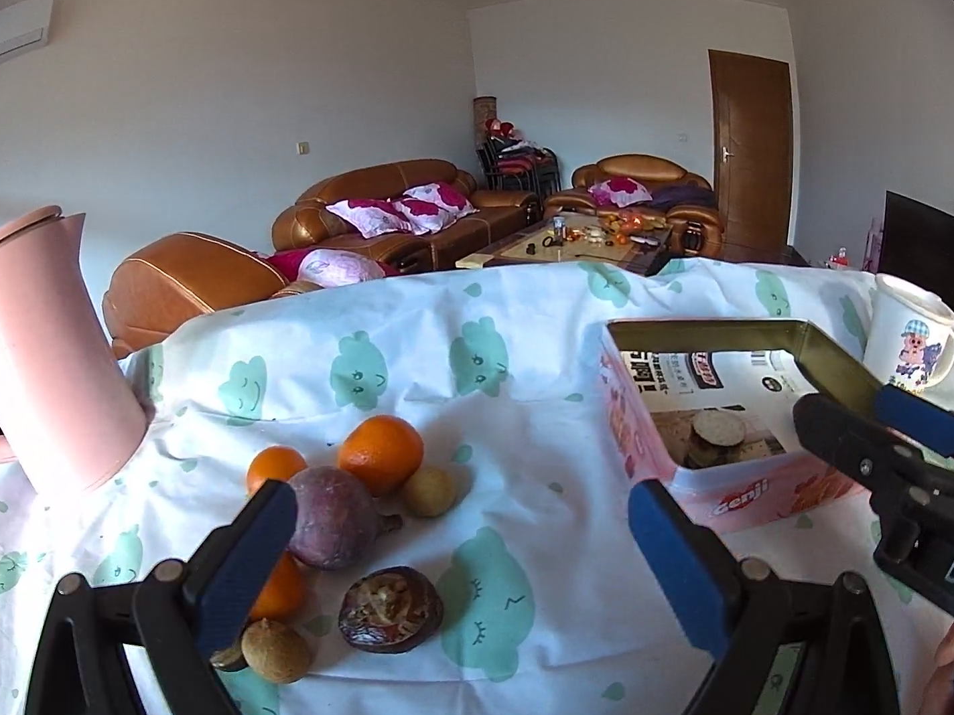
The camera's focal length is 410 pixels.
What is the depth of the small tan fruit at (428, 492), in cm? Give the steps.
Physical size ≈ 2.5 cm
Endpoints: (415, 472), (442, 513)
Apparent size = √((442 - 415)² + (513 - 472)²) = 49 px
Distance = focal length × physical size / apparent size = 410 × 2.5 / 49 = 20.9 cm
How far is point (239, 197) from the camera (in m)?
2.107
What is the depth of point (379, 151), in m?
3.010
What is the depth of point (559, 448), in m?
0.235
